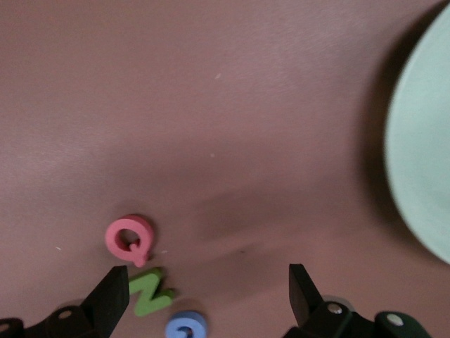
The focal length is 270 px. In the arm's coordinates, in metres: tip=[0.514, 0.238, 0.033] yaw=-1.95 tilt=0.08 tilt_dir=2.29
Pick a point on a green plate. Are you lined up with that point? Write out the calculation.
Green plate: pixel (418, 132)
Spot straight below the gripper: (213, 241)
Error right in the picture: about 0.139 m
Error up in the picture: about 0.079 m
Picture right, in the arm's axes = (cos(yaw), sin(yaw)) = (cos(-1.95), sin(-1.95)) = (-0.370, -0.929)
Picture up, in the arm's axes = (-sin(yaw), cos(yaw)) = (0.929, -0.370)
Move = error right * picture right + error up * picture up = 0.139 * (-0.370, -0.929) + 0.079 * (0.929, -0.370) = (0.022, -0.158) m
Goal = tip + move = (0.514, 0.238) + (0.022, -0.158) = (0.536, 0.080) m
Distance to move = sqrt(0.022^2 + (-0.158)^2) = 0.160 m
Lined up (within 0.02 m)? 0.160 >= 0.02, so no
